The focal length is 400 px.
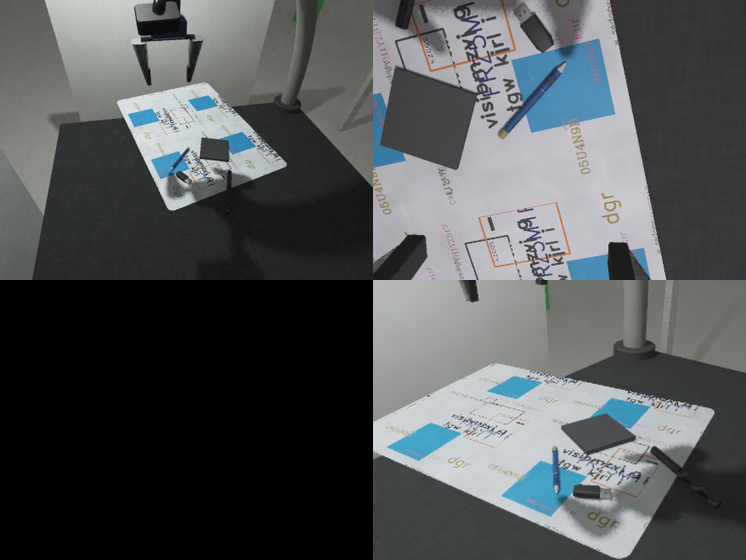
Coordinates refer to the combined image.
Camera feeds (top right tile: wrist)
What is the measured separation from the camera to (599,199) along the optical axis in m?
0.392

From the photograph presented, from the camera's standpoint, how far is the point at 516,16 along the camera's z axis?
0.347 metres

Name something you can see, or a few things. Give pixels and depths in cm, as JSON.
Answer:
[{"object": "pen", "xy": [531, 101], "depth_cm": 36.5}, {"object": "tile", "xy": [427, 118], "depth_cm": 37.8}, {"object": "USB stick", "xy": [534, 29], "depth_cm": 34.6}]

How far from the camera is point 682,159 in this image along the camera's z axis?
374 millimetres

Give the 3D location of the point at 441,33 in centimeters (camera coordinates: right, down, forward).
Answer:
(-10.6, -9.6, 36.3)

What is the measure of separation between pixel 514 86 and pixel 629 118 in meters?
0.111

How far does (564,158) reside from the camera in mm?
384

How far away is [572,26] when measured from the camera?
351mm

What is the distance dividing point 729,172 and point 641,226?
0.098m

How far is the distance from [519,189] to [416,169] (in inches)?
4.13

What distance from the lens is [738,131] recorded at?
1.191 ft

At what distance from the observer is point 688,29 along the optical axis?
0.344 metres

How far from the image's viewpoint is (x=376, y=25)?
36.6 cm

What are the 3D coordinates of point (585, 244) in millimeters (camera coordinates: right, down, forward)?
(27, 107, 407)
